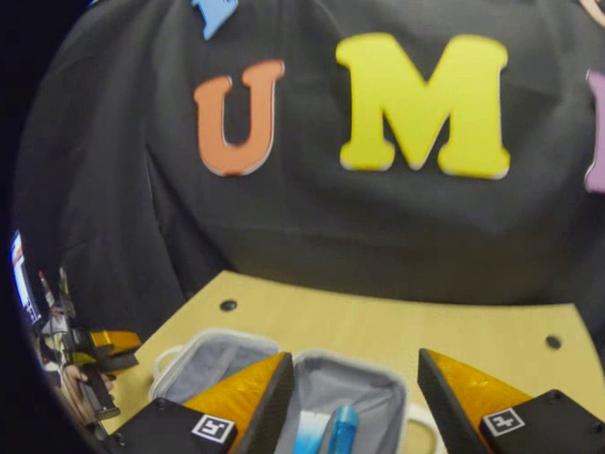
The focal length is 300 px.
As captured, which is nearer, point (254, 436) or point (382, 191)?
point (254, 436)

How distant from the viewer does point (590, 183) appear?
0.402 meters

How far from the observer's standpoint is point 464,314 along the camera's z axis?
1.939ft

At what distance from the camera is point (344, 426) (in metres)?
0.337

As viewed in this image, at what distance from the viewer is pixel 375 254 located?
0.686m

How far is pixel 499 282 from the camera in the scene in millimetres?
586

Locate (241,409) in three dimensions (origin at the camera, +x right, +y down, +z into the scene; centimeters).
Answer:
(-2.6, 7.5, 8.9)

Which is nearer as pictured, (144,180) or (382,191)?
(382,191)

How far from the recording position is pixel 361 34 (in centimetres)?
50.9

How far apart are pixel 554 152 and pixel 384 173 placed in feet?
1.242

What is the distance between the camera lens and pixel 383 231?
0.655 m

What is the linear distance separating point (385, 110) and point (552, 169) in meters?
0.380

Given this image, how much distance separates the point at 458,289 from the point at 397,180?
13.28 inches

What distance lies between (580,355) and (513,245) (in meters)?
0.334

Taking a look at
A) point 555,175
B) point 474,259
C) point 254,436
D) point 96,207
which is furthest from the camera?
point 96,207

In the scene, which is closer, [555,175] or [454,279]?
[555,175]

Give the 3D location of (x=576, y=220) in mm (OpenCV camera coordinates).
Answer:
(596, -35, 448)

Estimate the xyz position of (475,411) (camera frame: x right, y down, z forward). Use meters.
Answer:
(0.058, 0.072, 0.071)

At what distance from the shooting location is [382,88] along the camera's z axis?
1.782ft

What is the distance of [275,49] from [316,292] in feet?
2.377

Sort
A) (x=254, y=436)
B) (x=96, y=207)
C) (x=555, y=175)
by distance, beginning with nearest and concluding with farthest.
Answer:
(x=254, y=436), (x=555, y=175), (x=96, y=207)

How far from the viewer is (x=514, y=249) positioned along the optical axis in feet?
1.778

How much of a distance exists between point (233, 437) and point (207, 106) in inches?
34.01
